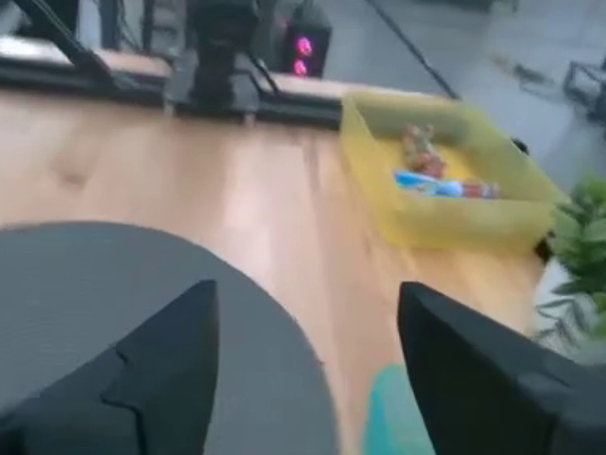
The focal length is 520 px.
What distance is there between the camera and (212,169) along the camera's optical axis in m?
0.58

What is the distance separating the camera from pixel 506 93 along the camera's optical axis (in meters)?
3.74

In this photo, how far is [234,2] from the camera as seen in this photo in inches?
24.06

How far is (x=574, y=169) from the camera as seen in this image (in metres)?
2.90

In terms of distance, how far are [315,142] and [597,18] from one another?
4.88 metres

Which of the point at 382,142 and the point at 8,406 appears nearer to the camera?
the point at 8,406

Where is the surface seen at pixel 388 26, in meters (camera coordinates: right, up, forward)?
(0.750, 1.778, 4.603)

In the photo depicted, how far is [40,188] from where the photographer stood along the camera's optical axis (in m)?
0.49

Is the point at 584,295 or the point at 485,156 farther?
the point at 485,156

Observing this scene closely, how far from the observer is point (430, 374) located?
9.2cm

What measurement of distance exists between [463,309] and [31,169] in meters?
0.53

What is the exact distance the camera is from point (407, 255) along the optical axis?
0.52 metres

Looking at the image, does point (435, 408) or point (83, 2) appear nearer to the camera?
point (435, 408)

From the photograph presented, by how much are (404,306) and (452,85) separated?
3848 millimetres

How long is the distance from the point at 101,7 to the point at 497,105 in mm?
2620

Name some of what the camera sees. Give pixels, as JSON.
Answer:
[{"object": "yellow bin", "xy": [444, 178]}]

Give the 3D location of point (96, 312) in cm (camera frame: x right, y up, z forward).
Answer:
(-15.6, -6.4, 37.8)

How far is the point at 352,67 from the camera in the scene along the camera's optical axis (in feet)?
11.69
